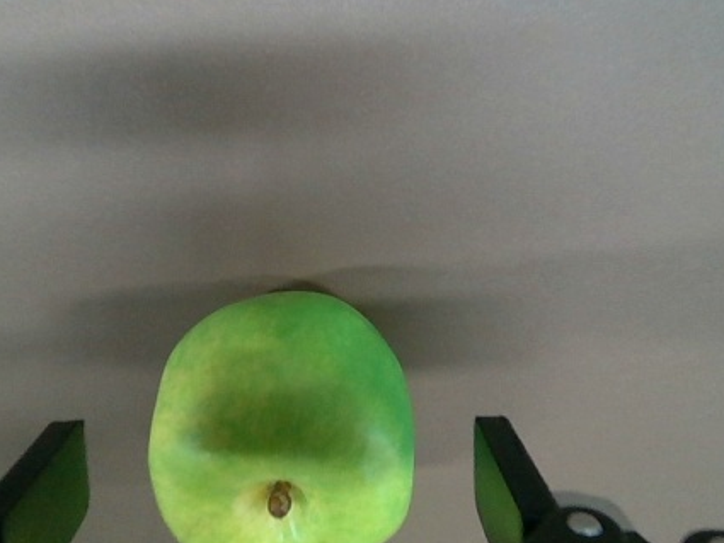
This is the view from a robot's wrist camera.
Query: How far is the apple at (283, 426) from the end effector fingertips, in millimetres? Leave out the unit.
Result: 5
